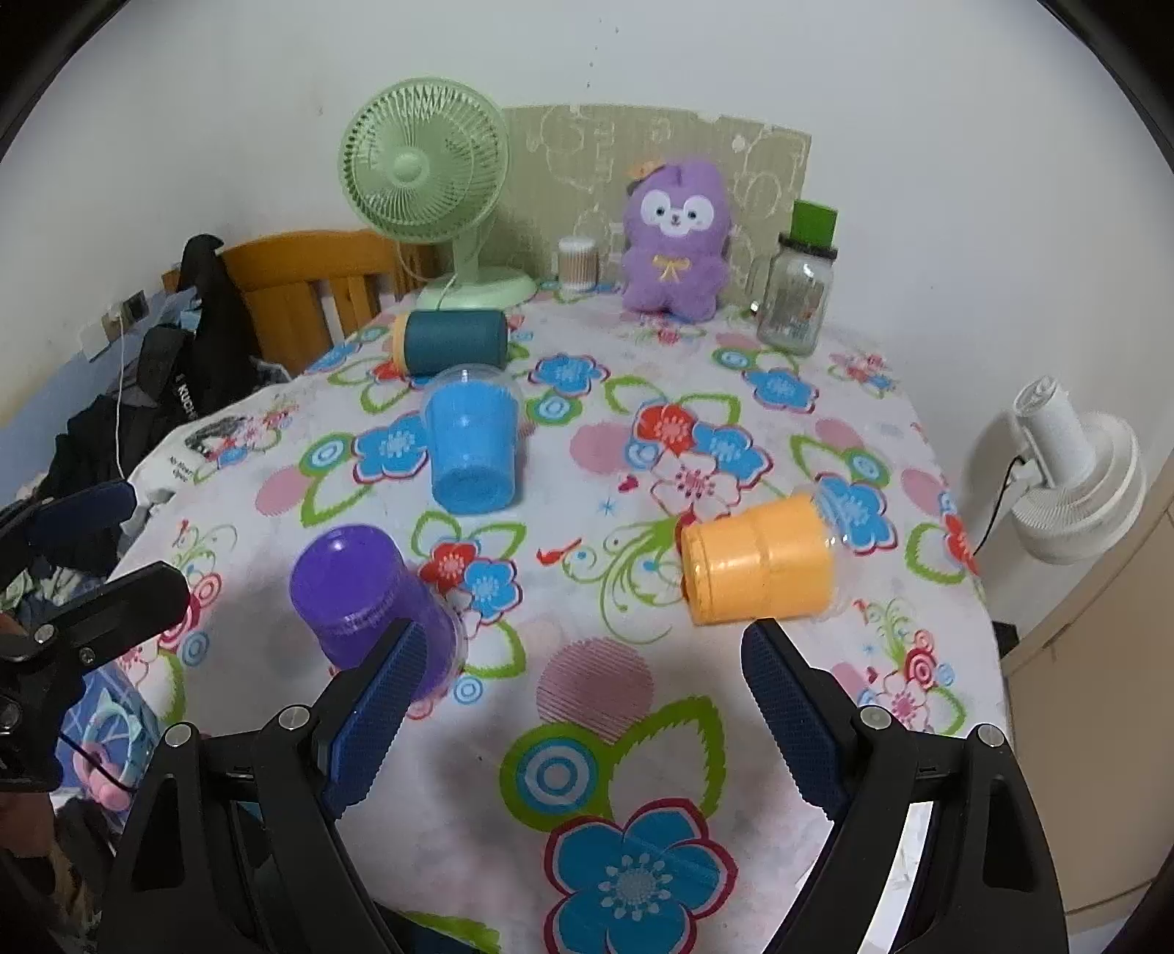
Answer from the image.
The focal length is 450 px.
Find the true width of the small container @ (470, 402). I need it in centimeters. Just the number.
5.9
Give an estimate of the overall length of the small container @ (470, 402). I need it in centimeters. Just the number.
10.1
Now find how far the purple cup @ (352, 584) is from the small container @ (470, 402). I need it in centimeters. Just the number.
15.5
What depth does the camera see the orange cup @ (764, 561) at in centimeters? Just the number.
20.4
